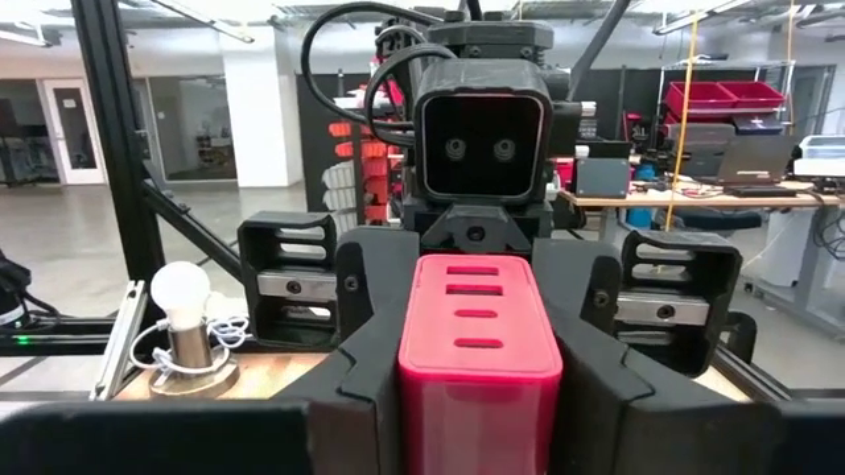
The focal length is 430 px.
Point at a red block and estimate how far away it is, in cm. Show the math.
Location: (479, 354)
Opposite edges: (399, 364), (561, 364)
Apparent size = 561 - 399 = 162 px
Real size ≈ 2.6 cm
Depth = focal length · real size / apparent size = 430 · 2.6 / 162 = 6.9 cm
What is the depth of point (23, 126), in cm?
467.1
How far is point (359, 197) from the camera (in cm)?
261.1
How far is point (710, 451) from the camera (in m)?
0.044
